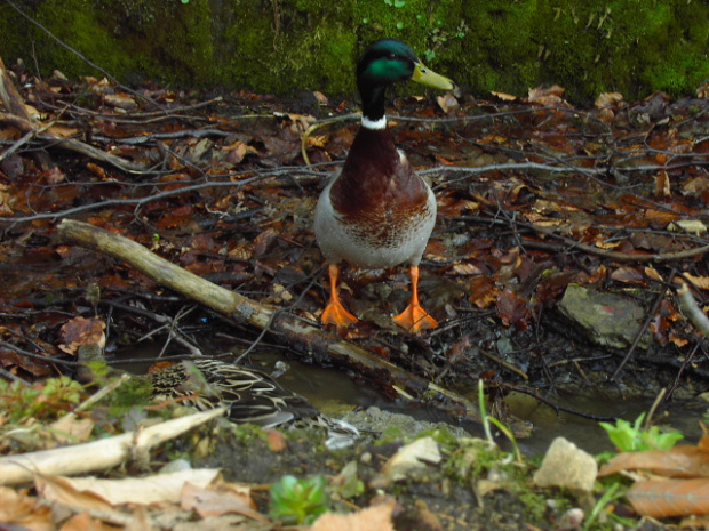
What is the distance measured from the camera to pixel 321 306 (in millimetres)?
3824

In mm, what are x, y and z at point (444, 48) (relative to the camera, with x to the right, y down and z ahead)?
(819, -1983, 5691)

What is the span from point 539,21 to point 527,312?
10.9 ft

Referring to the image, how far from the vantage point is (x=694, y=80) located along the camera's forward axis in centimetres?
565

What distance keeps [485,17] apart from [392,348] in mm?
3698

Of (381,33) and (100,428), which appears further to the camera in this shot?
(381,33)

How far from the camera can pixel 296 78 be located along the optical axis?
584 centimetres

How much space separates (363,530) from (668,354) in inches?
107

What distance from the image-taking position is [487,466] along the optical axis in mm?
1420

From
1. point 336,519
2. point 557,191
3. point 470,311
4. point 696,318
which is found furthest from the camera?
point 557,191

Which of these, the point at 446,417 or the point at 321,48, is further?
the point at 321,48

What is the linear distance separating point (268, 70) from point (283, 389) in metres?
4.23

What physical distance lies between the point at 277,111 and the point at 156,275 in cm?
284

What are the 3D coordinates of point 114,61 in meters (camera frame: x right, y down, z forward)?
(-2.23, -1.90, 5.80)

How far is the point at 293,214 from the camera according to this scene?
4480 millimetres

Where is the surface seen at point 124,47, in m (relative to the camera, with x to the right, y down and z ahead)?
(-2.14, -2.03, 5.78)

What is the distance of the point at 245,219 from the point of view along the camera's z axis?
4.45 meters

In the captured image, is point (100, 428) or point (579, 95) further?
point (579, 95)

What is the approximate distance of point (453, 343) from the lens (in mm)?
3447

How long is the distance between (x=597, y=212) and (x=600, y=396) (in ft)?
5.58

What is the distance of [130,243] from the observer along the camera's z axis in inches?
125

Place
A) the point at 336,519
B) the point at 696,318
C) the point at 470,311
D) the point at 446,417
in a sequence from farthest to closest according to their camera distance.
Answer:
the point at 470,311 > the point at 446,417 > the point at 696,318 > the point at 336,519

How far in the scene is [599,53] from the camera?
563cm
